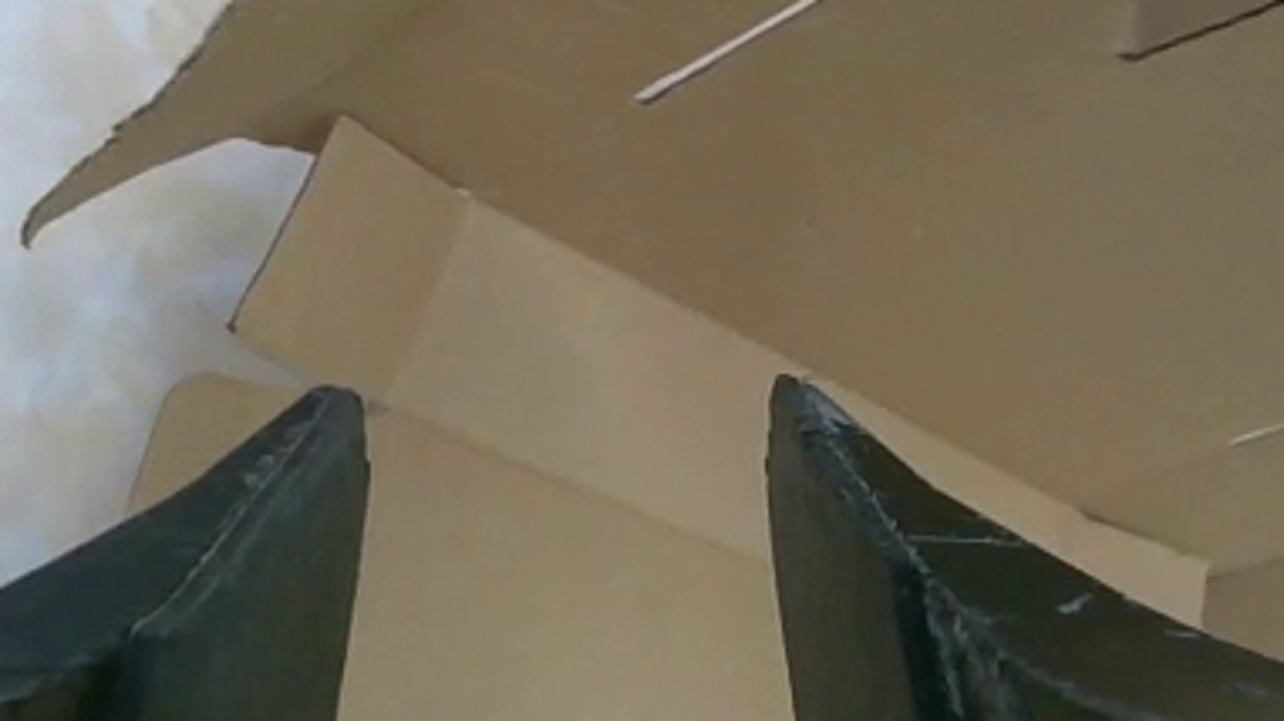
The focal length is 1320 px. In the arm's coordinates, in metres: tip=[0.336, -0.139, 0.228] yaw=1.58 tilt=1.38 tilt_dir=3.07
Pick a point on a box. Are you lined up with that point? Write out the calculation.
Box: at (773, 18)
Where the gripper would land if lowered vertically: (200, 699)
Offset right in the picture ≈ 0.067 m
Offset up in the picture ≈ 0.111 m
Picture right, in the arm's axes = (cos(yaw), sin(yaw)) = (cos(1.58), sin(1.58)) = (-0.009, 1.000)
Picture up, in the arm's axes = (-sin(yaw), cos(yaw)) = (-1.000, -0.009)
Move = offset right × picture right + offset up × picture up = 0.067 × (-0.009, 1.000) + 0.111 × (-1.000, -0.009) = (-0.112, 0.066) m
Goal = tip + move = (0.336, -0.139) + (-0.112, 0.066) = (0.224, -0.073) m
Length of the move = √((-0.112)² + 0.066²) = 0.130 m
Lined up (within 0.02 m)? 0.130 ≥ 0.02, so no
